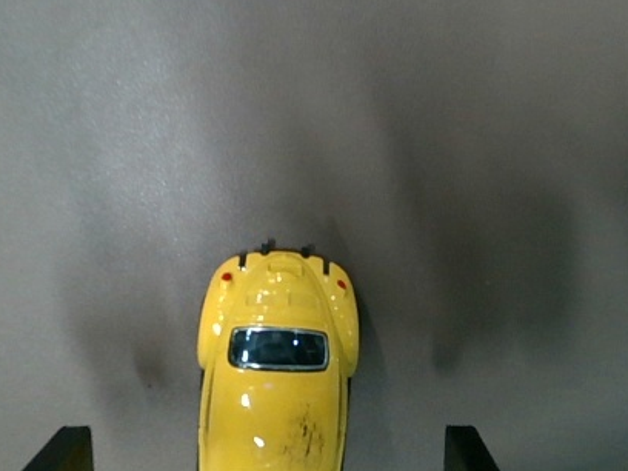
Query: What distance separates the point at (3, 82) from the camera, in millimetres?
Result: roughly 166 millimetres
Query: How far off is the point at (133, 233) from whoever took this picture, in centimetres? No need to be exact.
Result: roughly 18 centimetres
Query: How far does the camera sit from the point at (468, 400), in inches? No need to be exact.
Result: roughly 7 inches
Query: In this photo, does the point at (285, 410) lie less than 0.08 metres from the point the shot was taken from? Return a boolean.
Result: false
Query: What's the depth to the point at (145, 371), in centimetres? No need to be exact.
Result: roughly 18 centimetres
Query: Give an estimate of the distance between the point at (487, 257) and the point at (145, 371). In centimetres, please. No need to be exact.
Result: roughly 11 centimetres
